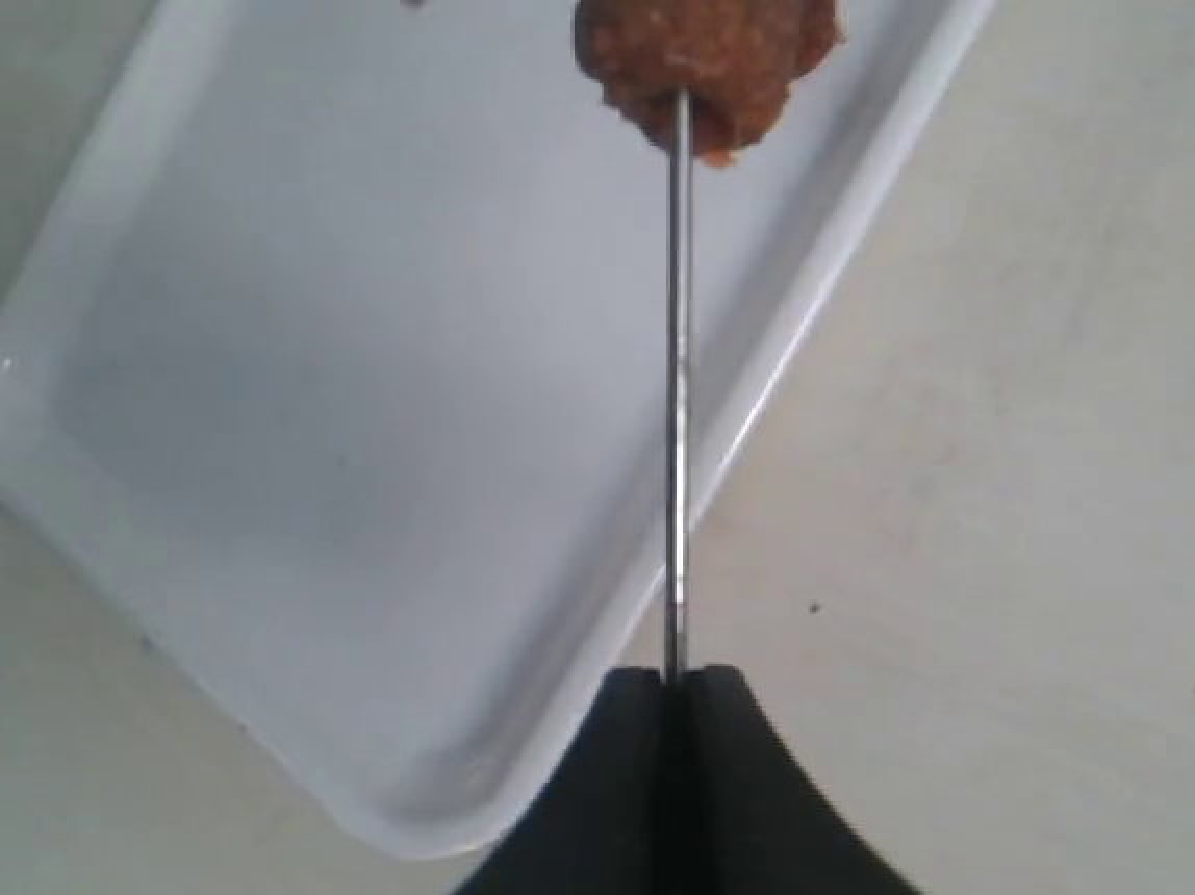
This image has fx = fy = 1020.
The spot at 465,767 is 0.0 inches above the work surface.
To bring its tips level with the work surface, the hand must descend 2.5 inches.
